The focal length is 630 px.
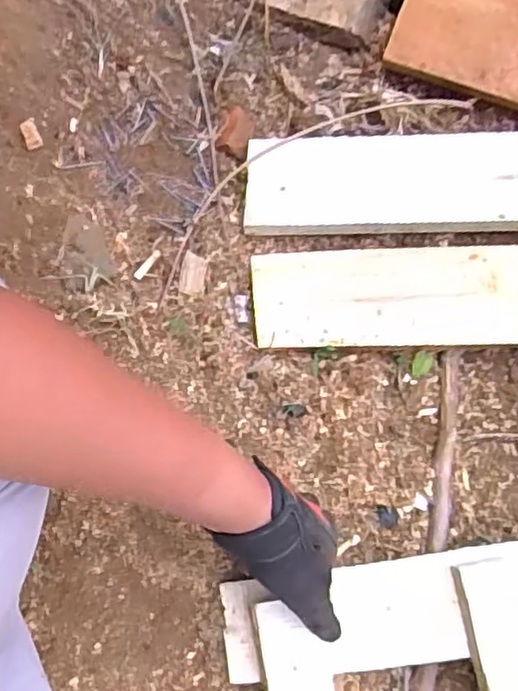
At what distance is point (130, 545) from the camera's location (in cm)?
51.3

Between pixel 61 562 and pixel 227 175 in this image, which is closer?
pixel 61 562

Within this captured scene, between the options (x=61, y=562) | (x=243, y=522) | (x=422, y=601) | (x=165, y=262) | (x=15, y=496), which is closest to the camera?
(x=15, y=496)

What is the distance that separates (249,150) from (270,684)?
0.488 meters

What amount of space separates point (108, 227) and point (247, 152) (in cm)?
15.7

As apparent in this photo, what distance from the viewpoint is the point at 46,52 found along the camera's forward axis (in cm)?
61.9

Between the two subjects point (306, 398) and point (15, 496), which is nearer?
point (15, 496)

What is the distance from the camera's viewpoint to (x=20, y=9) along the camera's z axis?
61.4 cm

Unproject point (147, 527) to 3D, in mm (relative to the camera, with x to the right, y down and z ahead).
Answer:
(-98, 160, 522)

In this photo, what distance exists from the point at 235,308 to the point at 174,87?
9.34 inches

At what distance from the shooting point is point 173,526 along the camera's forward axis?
1.741ft

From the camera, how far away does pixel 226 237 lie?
634mm

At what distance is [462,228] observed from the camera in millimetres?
653

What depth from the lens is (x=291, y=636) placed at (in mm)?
498

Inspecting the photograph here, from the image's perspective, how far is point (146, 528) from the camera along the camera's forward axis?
20.53 inches

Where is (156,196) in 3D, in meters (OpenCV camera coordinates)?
(-0.103, -0.137, 0.627)

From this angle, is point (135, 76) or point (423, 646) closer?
point (423, 646)

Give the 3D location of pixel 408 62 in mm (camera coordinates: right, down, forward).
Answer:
(134, -264, 701)

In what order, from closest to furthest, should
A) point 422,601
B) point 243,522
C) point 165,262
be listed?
1. point 243,522
2. point 422,601
3. point 165,262

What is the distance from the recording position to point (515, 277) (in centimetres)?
62.3

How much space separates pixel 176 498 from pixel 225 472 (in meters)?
0.034

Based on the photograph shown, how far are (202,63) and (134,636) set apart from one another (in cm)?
56.0

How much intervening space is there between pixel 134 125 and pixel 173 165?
0.053 m
